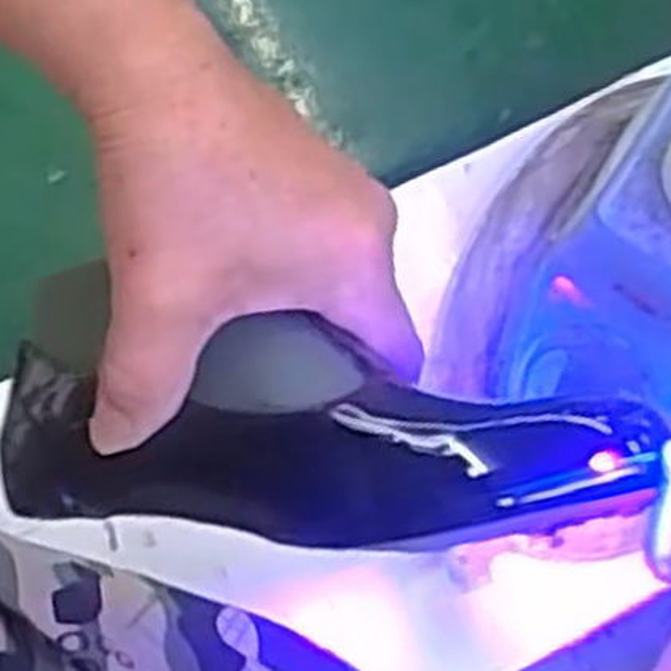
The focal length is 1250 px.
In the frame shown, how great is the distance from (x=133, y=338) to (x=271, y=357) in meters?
0.04

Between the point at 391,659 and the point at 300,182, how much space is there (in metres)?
0.34

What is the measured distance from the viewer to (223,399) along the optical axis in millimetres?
368

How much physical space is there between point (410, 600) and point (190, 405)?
0.30m

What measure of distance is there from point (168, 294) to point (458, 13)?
510 mm

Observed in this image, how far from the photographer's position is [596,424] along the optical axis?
1.053 feet

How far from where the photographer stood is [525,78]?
0.79 metres

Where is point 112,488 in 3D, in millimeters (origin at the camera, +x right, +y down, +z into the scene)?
(-73, 49, 413)

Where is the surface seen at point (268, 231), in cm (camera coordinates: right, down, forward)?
(-1.9, -3.0, 35.5)

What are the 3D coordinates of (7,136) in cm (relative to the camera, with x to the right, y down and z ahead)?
(-20.2, -12.2, 74.8)

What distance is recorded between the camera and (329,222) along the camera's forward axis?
365 mm

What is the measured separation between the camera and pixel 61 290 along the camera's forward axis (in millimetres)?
435

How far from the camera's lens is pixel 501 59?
0.80 m

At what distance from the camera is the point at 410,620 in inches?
25.43

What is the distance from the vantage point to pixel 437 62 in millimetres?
796

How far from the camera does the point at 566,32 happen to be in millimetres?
802
